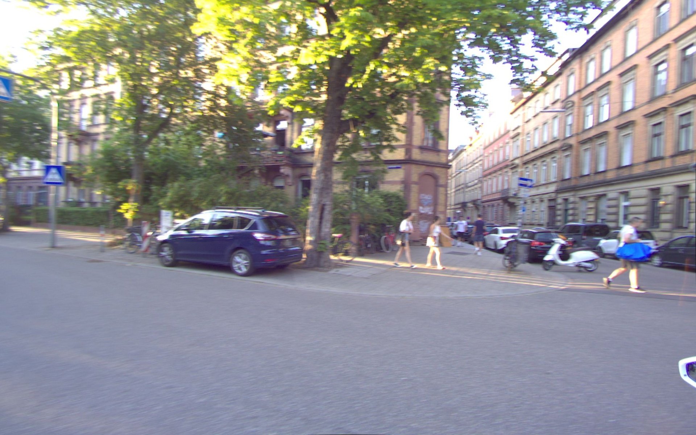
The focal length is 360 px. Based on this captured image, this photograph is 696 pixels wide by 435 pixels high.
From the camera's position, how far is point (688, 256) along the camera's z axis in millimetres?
14057

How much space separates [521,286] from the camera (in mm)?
8706

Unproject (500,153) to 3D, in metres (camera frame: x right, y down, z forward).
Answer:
(20.67, -8.86, 49.23)

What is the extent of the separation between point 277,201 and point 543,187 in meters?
29.7

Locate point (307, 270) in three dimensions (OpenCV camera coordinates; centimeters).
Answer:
(-119, 134, 985)

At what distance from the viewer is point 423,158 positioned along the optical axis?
20057mm

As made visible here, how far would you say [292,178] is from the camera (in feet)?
76.4

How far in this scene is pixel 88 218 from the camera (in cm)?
2121

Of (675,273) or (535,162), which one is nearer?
(675,273)

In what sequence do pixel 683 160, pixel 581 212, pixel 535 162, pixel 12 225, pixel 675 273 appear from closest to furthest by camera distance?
pixel 675 273 → pixel 683 160 → pixel 12 225 → pixel 581 212 → pixel 535 162

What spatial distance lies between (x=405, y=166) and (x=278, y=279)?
42.0 ft

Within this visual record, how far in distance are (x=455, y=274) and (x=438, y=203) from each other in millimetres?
11421

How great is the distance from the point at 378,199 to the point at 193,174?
34.3ft

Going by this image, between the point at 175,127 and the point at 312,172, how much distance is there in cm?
759

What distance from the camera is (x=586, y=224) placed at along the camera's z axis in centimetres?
2242

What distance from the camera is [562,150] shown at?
31306 millimetres

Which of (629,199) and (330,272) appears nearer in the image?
(330,272)

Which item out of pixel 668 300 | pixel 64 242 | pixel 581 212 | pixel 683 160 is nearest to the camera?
pixel 668 300

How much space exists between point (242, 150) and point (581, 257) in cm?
1441

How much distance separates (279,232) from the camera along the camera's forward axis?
911 cm

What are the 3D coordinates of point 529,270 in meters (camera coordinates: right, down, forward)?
(5.76, 1.56, 11.48)

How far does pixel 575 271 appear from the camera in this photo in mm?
11894

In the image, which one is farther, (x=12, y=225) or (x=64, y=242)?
(x=12, y=225)
